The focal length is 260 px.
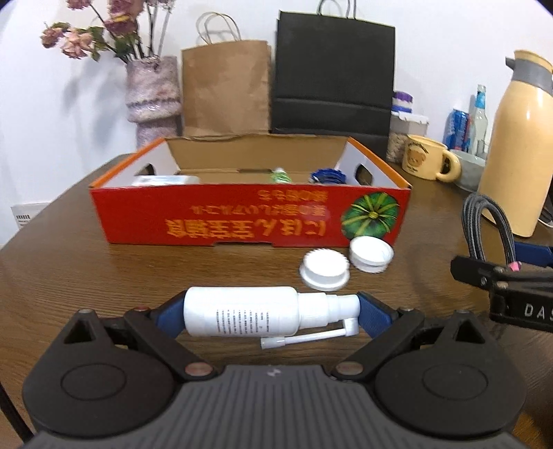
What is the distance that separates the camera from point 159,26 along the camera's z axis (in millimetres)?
447

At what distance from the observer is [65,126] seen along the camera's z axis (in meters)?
0.567

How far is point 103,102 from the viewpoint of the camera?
54.5 cm

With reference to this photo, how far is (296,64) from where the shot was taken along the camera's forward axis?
0.435m

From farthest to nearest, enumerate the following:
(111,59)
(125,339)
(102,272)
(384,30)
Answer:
1. (111,59)
2. (384,30)
3. (102,272)
4. (125,339)

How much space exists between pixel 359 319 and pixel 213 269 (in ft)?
0.463

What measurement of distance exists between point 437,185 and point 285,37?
424mm

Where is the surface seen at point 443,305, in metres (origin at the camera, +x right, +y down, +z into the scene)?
(0.149, 0.066, 0.187)

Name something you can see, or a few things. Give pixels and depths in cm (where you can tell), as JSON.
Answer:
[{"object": "white spray bottle", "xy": [242, 313], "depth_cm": 12.1}, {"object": "brown paper bag", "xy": [225, 90], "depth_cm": 50.0}, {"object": "green-labelled bottle", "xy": [281, 176]}, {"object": "open red cardboard box", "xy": [225, 219], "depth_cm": 23.5}, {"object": "black paper bag", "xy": [334, 76], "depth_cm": 44.5}, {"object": "bear mug", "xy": [427, 157], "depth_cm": 44.5}]

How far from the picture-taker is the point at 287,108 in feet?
1.584

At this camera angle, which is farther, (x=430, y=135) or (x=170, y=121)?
(x=430, y=135)

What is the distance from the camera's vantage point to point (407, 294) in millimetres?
202

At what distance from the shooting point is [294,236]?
24.7cm

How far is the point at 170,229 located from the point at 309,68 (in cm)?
41.5

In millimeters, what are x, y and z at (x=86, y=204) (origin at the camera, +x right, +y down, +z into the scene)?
(-309, -43, 340)

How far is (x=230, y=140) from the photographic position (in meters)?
0.411

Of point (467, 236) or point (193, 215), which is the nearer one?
point (467, 236)

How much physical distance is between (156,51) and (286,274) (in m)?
0.636
